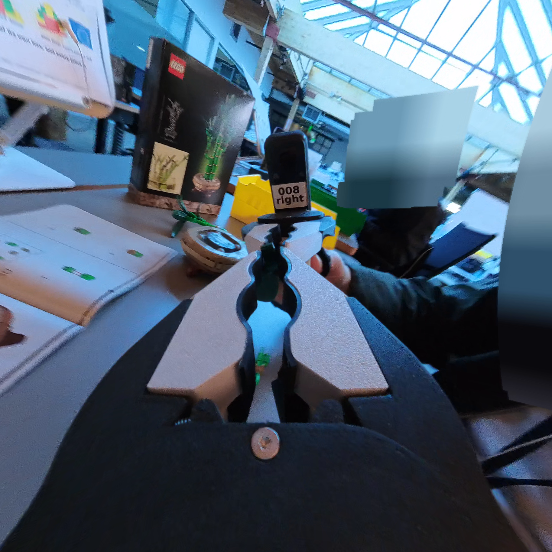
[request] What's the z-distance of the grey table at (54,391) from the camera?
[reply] 17 centimetres
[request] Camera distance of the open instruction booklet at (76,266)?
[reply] 26 centimetres
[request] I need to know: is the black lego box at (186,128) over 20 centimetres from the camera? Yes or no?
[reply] yes
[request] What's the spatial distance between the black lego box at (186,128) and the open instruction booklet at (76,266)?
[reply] 32 centimetres
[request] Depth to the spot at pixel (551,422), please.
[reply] 24 centimetres
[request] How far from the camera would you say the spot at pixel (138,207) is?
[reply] 46 centimetres
